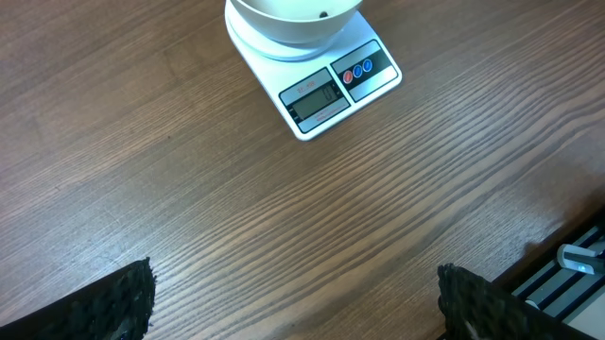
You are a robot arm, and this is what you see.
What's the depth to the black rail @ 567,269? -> 34.2 cm
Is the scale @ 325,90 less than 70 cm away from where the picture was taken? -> Yes
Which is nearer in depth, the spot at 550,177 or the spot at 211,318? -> The spot at 211,318
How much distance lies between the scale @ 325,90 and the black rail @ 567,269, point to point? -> 34.1 cm
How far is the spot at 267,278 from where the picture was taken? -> 33.2 cm
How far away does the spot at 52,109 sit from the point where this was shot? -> 35.0 cm
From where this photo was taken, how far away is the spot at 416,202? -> 35.8 cm
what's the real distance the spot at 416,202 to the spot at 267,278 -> 19.0 cm
